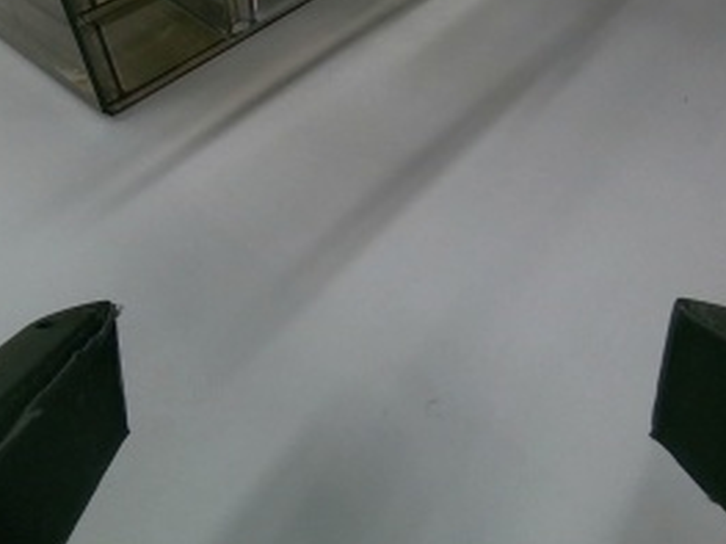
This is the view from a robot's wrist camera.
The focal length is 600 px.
is the camera less than 140 millimeters away from the surface at (558, 34)
Reply YES or NO.
NO.
Locate the box and estimate the distance from the camera (millimeters).
(106, 40), 195 millimeters
